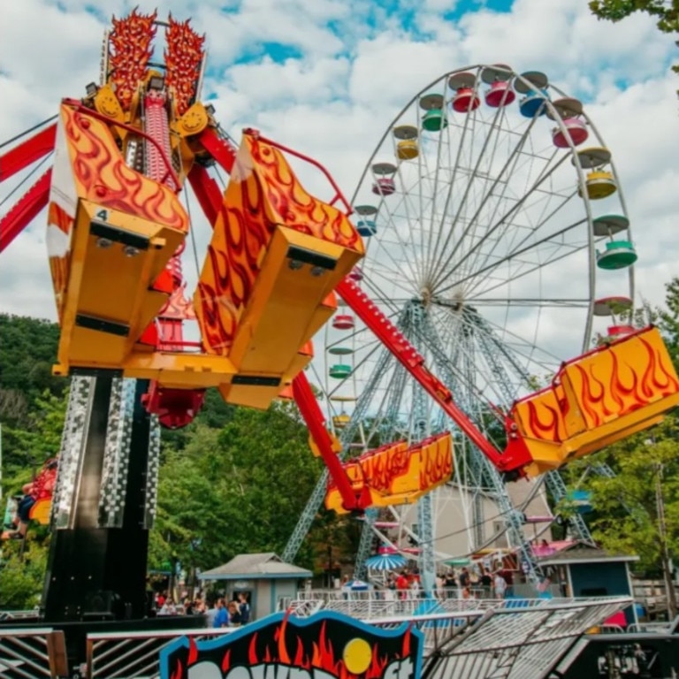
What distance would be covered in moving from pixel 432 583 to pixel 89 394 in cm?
1563

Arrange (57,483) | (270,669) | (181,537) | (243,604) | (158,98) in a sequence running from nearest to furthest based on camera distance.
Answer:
1. (270,669)
2. (57,483)
3. (158,98)
4. (243,604)
5. (181,537)

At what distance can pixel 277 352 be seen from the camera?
400 cm

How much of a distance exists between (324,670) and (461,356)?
16482 millimetres

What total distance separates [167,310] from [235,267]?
125 cm

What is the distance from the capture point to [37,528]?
787 inches

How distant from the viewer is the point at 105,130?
3.80 metres

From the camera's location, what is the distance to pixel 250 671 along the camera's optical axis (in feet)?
10.6

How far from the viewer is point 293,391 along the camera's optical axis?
7383 millimetres

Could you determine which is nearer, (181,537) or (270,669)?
(270,669)

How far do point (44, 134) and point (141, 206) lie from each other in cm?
387

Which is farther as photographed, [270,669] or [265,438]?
[265,438]

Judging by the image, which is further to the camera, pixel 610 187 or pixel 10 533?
pixel 610 187

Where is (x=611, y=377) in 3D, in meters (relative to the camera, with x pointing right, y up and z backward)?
(2.81, -0.39, -6.80)

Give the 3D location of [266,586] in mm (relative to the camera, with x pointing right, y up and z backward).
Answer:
(-2026, -6863, -18281)

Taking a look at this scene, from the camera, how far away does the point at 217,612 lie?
13.1 meters

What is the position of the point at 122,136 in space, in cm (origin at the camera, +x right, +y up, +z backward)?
(-224, 209, -679)

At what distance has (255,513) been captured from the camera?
104 ft

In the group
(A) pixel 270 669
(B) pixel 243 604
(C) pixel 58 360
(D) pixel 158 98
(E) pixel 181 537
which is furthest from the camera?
(E) pixel 181 537

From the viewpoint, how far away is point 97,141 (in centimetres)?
365

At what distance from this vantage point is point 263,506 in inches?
1253

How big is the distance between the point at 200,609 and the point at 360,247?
51.3 ft

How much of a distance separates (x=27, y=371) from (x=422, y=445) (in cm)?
5321
